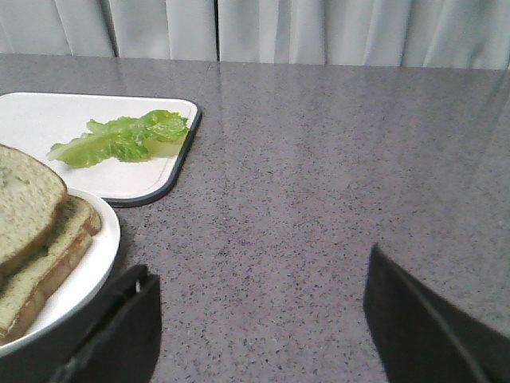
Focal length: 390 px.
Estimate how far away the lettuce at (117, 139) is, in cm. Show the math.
Real size ≈ 15.4 cm
Opposite edges: (50, 150), (188, 129)
Apparent size = √((188 − 50)² + (150 − 129)²) = 140 px
Depth = focal length × real size ÷ apparent size = 390 × 15.4 ÷ 140 = 42.9 cm
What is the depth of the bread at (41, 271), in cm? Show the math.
Real size ≈ 3.2 cm
Opposite edges: (27, 260), (59, 285)
Apparent size = √((59 − 27)² + (285 − 260)²) = 41 px
Depth = focal length × real size ÷ apparent size = 390 × 3.2 ÷ 41 = 30.4 cm
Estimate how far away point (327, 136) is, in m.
0.53
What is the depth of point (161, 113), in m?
0.52
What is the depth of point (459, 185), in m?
0.44
